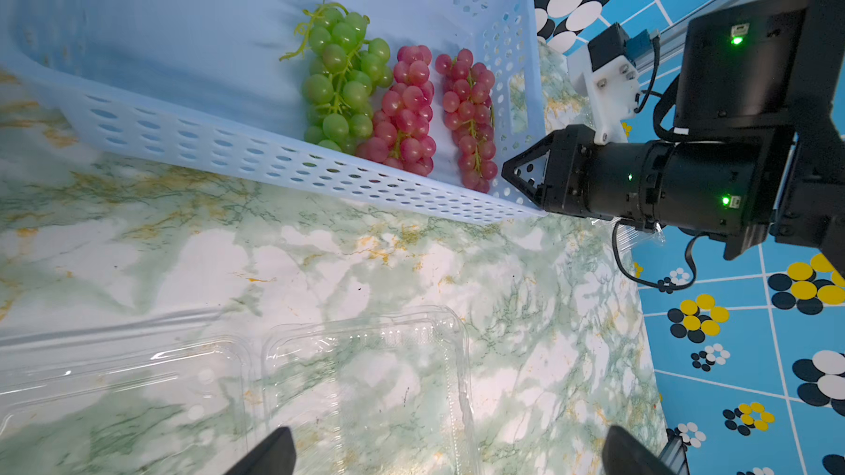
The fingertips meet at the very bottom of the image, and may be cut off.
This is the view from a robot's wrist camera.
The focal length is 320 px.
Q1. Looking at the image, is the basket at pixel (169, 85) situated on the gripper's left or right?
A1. left

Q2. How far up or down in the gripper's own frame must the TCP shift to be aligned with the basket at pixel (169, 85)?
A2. 93mm up

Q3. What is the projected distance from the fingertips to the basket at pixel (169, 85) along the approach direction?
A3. 165mm

